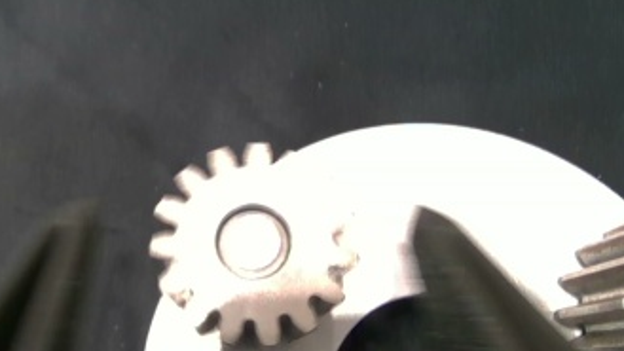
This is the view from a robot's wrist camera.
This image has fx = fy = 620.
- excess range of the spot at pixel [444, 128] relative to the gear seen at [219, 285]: 6.0 centimeters
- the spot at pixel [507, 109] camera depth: 18.5 centimeters
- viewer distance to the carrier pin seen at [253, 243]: 11.5 centimeters
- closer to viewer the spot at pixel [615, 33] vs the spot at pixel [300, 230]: The spot at pixel [300, 230]
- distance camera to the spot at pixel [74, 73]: 17.2 centimeters
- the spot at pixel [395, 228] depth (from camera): 16.1 centimeters
